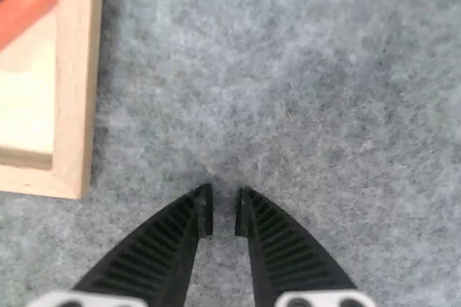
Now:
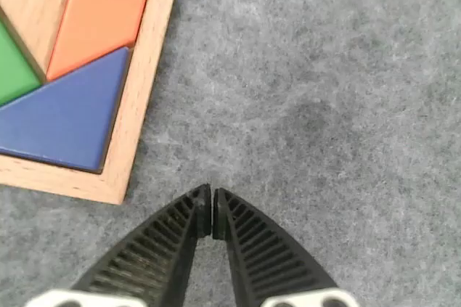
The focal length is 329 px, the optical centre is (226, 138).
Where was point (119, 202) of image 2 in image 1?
[77, 196]
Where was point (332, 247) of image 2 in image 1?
[346, 228]
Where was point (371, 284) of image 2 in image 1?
[394, 265]
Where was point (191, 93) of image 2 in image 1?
[153, 51]
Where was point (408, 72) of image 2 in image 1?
out of view
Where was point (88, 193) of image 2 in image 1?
[39, 188]
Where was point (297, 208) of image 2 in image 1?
[301, 187]
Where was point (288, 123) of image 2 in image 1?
[291, 82]
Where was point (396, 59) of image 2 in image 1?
out of view
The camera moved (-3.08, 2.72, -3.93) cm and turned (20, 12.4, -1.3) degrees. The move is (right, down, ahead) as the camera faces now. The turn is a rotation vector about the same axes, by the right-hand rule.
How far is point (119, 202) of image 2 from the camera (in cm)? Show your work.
In image 1: (77, 196)
Lens distortion: small
With the camera's turn undone = (77, 196) rotated by (-20, -12.4, 1.3) degrees = (-56, 343)
Shift in x = -56 - 119 = -175 px
Pixels from centre = -56 - 226 = -282 px
Depth = (focal length * move right - pixels from centre * move ahead) / shift = (329 * (-3.08) - (-282) * (-3.93)) / (-175) = (-1013.32 - 1108.26) / (-175) = -2121.58 / (-175) = 12.1 cm
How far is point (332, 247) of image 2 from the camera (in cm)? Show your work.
In image 1: (346, 228)
Lens distortion: small
With the camera's turn undone = (346, 228) rotated by (-20, -12.4, 1.3) degrees = (279, 363)
Shift in y = 363 - 247 = 116 px
Pixels from centre = 363 - 138 = 225 px
Depth = (focal length * move down - pixels from centre * move ahead) / shift = (329 * 2.72 - 225 * (-3.93)) / 116 = (894.88 - (-884.25)) / 116 = 1779.13 / 116 = 15.3 cm
